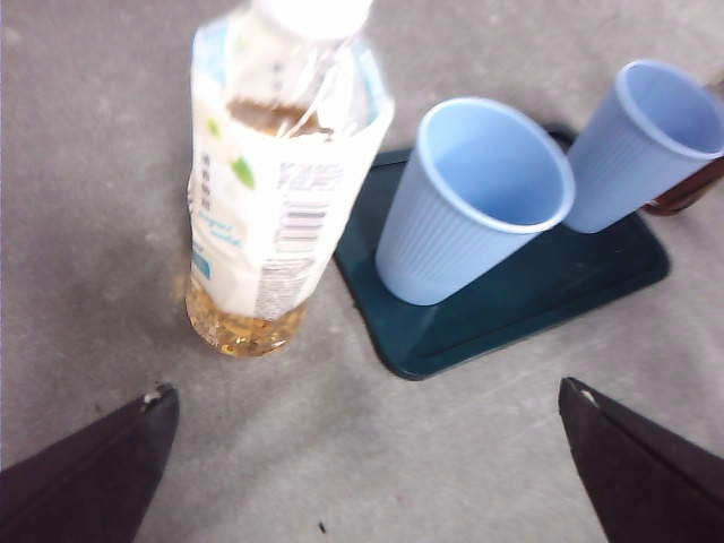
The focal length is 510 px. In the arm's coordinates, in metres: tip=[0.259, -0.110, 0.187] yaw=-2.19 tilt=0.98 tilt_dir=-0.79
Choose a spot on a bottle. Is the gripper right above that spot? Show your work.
Bottle: pixel (292, 104)
Going straight down, the gripper lands at: (293, 514)
Offset right in the picture ≈ -0.029 m
Offset up in the picture ≈ 0.078 m
Picture right, in the arm's axes = (cos(yaw), sin(yaw)) = (cos(-2.19), sin(-2.19)) = (-0.580, -0.814)
Picture up, in the arm's axes = (-sin(yaw), cos(yaw)) = (0.814, -0.580)
Move = offset right · picture right + offset up · picture up = -0.029 · (-0.580, -0.814) + 0.078 · (0.814, -0.580) = (0.080, -0.022) m
New position = tip + move = (0.259, -0.110) + (0.080, -0.022) = (0.339, -0.132) m
Length of the move = √(0.080² + (-0.022)²) = 0.083 m
Lined up (within 0.02 m)? 0.083 ≥ 0.02, so no
